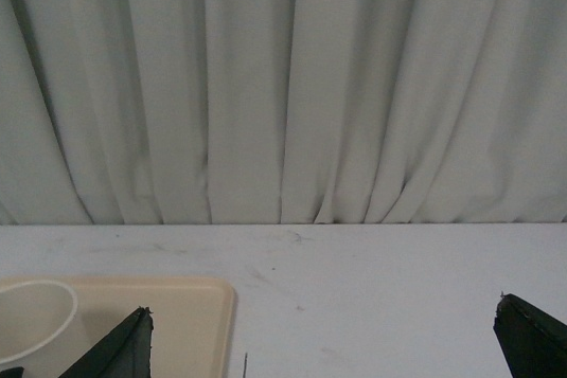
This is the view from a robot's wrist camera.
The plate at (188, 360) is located 34.8 cm from the end effector's fingertips.
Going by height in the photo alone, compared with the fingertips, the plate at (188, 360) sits lower.
